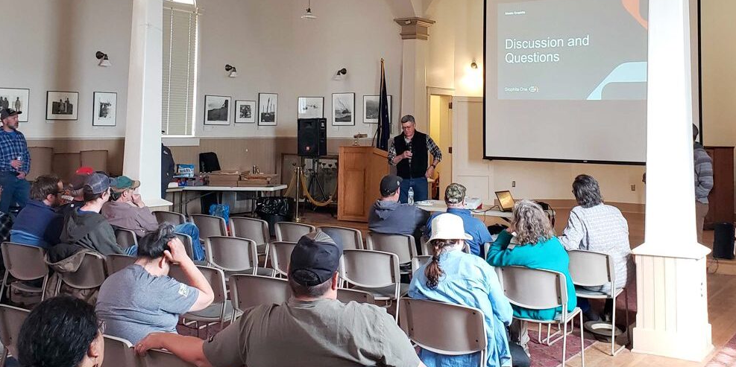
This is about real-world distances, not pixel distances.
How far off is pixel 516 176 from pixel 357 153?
3328mm

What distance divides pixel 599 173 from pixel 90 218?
9.68m

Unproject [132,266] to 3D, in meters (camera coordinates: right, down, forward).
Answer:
(-1.13, 0.40, 3.34)

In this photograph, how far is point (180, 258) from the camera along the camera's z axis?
338 centimetres

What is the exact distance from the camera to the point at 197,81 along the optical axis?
12.1m

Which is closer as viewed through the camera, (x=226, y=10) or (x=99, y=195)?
(x=99, y=195)

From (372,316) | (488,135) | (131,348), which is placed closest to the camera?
(372,316)

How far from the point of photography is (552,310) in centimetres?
453

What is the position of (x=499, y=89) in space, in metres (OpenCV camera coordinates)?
(1.99, -1.41, 10.45)

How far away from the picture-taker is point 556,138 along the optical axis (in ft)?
33.7

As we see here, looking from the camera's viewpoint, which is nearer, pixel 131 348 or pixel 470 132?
pixel 131 348

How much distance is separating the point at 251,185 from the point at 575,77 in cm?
499

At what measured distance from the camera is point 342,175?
1105 centimetres

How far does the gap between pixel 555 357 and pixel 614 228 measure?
1.12m

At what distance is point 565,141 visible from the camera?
10.2m

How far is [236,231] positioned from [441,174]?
7.27 m

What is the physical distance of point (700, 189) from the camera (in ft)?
24.7

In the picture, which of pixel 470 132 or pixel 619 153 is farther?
pixel 470 132

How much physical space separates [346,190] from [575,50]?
404cm

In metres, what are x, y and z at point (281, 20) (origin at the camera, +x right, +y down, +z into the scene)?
(-1.66, -3.14, 13.34)

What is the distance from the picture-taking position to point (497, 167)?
12.6m

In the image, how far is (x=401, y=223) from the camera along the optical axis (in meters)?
5.99

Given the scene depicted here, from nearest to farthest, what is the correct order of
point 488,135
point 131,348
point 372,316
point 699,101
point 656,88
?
point 372,316
point 131,348
point 656,88
point 699,101
point 488,135
